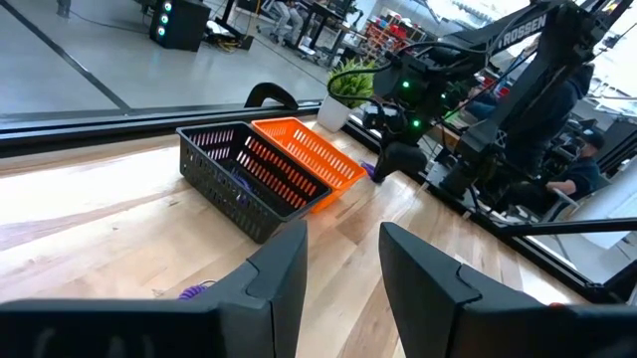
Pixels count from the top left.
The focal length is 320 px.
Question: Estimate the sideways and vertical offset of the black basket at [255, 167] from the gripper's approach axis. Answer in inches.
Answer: Left 3.9 inches; down 2.8 inches.

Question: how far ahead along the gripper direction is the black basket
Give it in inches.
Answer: 12.3 inches.

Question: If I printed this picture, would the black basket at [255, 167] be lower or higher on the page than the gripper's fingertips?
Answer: Higher.

